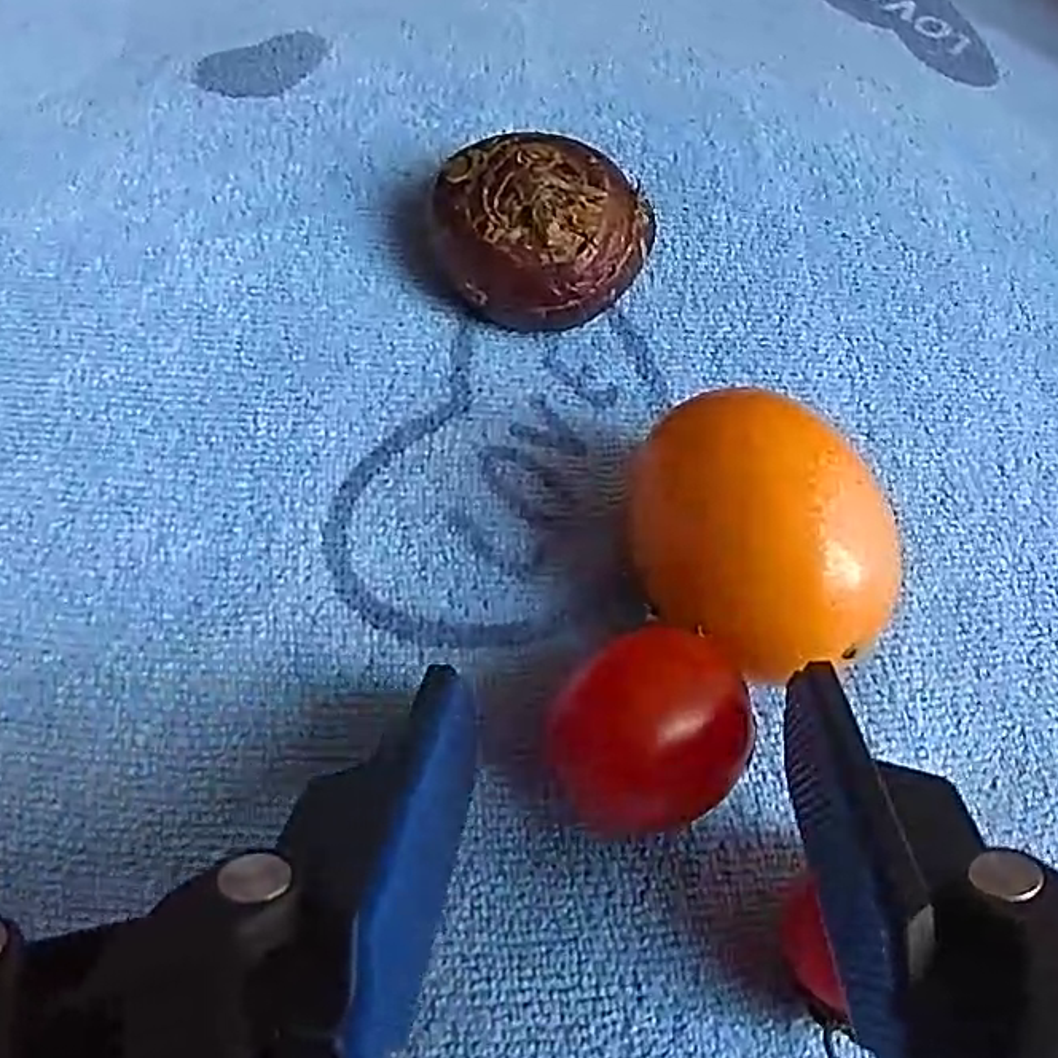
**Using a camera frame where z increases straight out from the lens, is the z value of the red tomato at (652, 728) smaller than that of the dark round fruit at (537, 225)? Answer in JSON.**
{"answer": "yes"}

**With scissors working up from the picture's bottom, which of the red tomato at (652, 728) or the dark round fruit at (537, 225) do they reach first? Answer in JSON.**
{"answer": "the red tomato"}

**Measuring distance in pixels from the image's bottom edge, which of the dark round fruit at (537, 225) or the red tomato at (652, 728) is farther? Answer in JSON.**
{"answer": "the dark round fruit"}

